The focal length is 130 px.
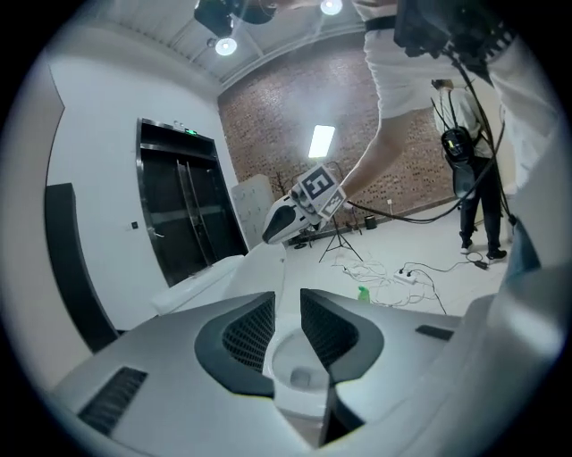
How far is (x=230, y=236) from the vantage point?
10.222 feet

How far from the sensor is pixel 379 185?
244.7 centimetres

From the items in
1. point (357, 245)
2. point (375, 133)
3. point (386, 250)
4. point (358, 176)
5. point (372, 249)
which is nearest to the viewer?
point (358, 176)

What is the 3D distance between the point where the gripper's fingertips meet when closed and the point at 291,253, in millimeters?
2649

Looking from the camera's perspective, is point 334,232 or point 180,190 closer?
point 180,190

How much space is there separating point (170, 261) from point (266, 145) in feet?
10.484

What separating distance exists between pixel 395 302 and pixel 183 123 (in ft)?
14.471

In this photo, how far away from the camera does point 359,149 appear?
7.954 feet

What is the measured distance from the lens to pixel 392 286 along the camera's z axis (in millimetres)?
881

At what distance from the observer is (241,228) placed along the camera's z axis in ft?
10.758

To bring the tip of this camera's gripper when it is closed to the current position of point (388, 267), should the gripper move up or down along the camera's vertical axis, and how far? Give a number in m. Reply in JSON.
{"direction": "down", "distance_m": 0.371}

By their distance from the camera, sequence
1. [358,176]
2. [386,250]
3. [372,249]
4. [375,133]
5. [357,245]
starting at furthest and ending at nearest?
1. [375,133]
2. [357,245]
3. [372,249]
4. [386,250]
5. [358,176]

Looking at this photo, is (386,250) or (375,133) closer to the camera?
(386,250)

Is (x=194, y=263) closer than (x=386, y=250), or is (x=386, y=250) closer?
(x=386, y=250)

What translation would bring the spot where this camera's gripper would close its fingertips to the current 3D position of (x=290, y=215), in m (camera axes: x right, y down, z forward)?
(0.000, -0.076, 0.186)

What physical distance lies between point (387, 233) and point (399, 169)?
4.950ft

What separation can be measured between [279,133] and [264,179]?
122.0 cm

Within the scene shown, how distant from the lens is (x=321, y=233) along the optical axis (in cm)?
305.3

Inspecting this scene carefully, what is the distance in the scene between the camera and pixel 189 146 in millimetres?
2371

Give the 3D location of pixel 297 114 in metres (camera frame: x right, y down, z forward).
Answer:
(0.238, -2.640, 2.665)

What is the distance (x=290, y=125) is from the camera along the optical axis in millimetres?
2778

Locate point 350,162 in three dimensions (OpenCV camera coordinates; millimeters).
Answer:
(1346, -1333, 2553)

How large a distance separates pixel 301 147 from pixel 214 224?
2.608 m

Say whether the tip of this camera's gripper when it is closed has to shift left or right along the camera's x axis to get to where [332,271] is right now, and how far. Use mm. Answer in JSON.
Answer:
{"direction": "right", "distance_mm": 538}

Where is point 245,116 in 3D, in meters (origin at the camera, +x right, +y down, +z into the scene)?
(-1.167, -3.063, 3.076)

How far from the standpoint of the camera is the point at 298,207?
0.939 ft

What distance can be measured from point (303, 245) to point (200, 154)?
10.167 feet
